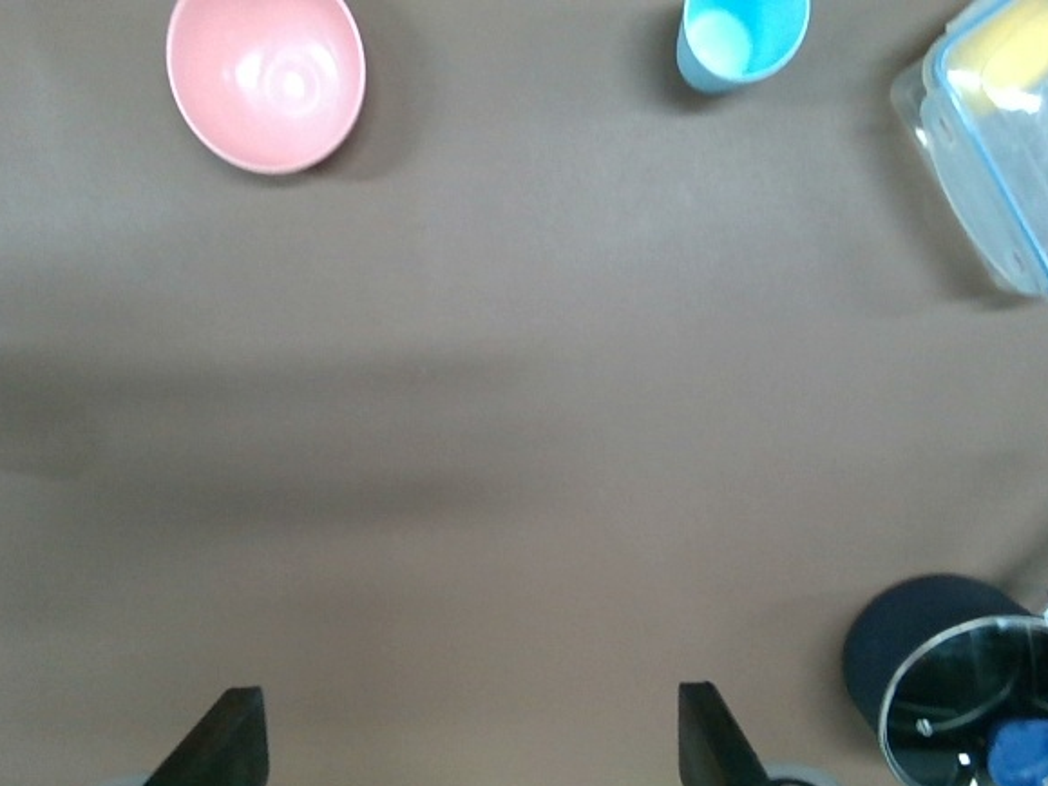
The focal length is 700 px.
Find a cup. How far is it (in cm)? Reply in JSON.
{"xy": [737, 44], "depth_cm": 49.0}
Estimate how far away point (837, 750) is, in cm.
63.4
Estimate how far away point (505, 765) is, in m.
0.649
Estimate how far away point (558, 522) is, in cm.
58.7
